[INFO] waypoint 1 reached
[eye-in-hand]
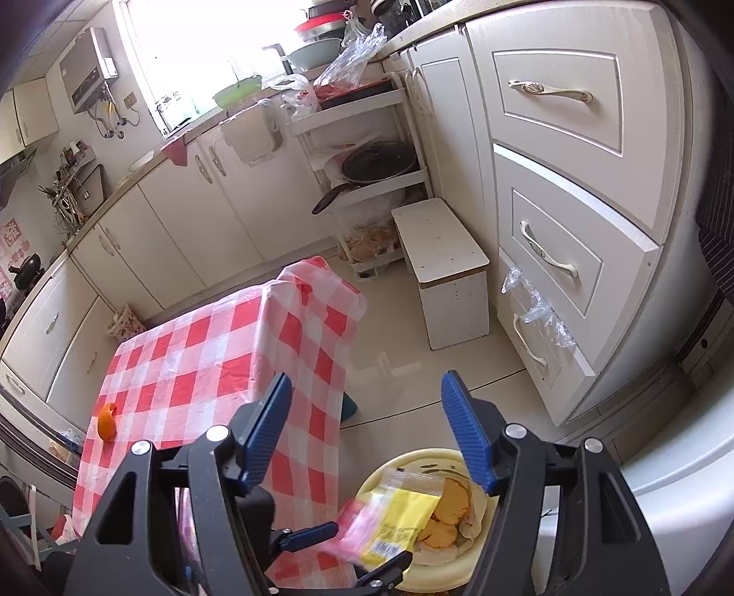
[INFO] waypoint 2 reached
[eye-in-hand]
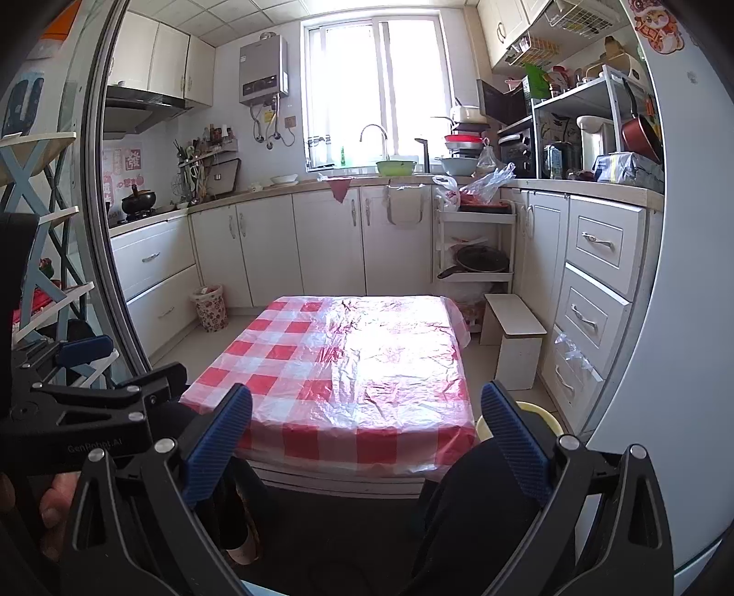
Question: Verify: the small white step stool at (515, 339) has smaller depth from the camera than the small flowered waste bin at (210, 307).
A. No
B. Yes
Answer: B. Yes

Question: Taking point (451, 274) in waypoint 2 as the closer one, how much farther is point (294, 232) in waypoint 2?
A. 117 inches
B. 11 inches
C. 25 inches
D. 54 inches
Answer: B. 11 inches

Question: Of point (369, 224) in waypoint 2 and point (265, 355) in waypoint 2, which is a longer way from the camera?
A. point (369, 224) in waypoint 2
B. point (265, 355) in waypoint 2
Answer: A. point (369, 224) in waypoint 2

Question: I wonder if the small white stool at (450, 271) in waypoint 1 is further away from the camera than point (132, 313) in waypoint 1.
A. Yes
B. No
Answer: B. No

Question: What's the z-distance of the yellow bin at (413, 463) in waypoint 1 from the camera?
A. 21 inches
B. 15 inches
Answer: B. 15 inches

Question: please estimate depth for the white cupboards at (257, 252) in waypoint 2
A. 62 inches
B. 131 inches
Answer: A. 62 inches

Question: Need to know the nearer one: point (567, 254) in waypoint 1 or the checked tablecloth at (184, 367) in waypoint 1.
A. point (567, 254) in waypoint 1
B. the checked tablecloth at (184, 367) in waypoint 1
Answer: A. point (567, 254) in waypoint 1

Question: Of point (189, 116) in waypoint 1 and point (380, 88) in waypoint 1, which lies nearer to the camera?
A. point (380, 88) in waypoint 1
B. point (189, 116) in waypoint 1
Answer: A. point (380, 88) in waypoint 1

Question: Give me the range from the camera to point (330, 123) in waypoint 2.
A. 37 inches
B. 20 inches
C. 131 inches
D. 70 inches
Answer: D. 70 inches

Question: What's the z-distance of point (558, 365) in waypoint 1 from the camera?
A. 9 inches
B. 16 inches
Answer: B. 16 inches

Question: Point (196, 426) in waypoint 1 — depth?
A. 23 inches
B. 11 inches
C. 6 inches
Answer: B. 11 inches

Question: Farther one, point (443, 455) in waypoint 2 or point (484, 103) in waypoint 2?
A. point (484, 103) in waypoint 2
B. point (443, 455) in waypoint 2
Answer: A. point (484, 103) in waypoint 2

